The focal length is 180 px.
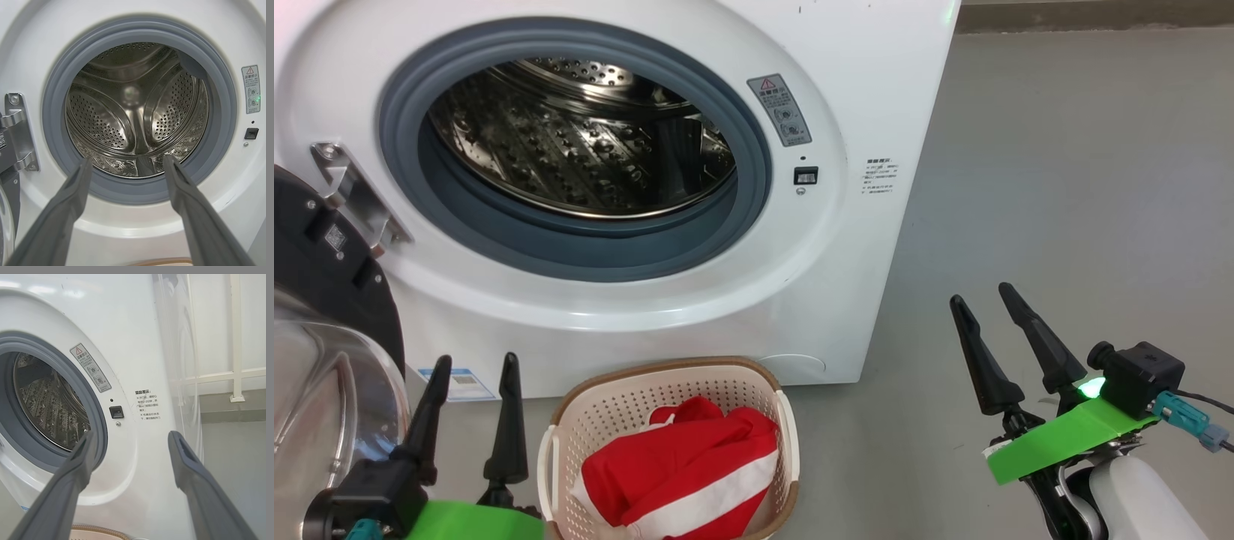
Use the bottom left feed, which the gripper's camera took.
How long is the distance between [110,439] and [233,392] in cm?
84.8

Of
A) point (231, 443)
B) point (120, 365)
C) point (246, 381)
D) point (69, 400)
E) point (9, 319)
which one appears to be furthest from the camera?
point (246, 381)

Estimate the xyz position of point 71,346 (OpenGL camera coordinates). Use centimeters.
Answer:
(-9.1, 8.8, -25.9)

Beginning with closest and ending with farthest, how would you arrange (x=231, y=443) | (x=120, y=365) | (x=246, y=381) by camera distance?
(x=120, y=365) < (x=231, y=443) < (x=246, y=381)

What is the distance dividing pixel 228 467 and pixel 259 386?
0.52 meters

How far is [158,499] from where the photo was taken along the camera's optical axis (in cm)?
31.7

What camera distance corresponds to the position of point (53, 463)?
1.431 feet

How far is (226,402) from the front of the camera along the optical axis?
3.107 ft

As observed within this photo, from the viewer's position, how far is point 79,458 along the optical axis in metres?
0.08

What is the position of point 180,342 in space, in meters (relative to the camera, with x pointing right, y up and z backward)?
(0.081, 0.110, -0.312)

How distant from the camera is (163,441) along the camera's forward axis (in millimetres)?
260

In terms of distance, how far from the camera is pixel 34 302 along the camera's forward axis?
9.49 inches

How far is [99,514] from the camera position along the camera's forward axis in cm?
41.1

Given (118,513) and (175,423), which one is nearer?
(175,423)

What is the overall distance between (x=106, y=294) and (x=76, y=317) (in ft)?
0.16

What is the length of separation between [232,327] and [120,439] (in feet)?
2.53

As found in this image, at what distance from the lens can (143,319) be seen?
0.20m

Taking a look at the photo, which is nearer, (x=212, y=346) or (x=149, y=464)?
(x=149, y=464)

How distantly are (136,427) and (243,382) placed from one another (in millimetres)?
897

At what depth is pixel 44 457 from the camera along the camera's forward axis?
1.460ft

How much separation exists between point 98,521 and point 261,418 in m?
0.84

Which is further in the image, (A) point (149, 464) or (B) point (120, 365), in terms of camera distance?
(A) point (149, 464)

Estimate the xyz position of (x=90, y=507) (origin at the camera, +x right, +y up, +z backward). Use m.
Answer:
(-0.098, -0.229, -0.410)
